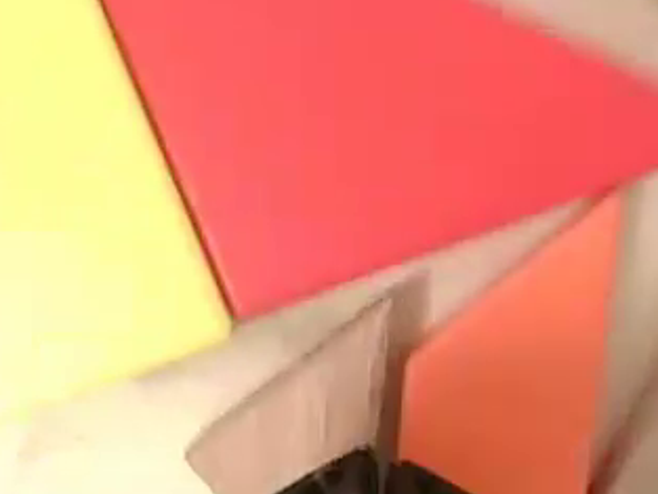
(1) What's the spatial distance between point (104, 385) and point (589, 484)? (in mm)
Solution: Roughly 70 mm
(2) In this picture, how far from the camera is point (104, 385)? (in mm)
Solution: Roughly 136 mm
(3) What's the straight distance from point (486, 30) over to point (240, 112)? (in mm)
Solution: Roughly 33 mm
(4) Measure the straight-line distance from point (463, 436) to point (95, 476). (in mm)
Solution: Roughly 53 mm
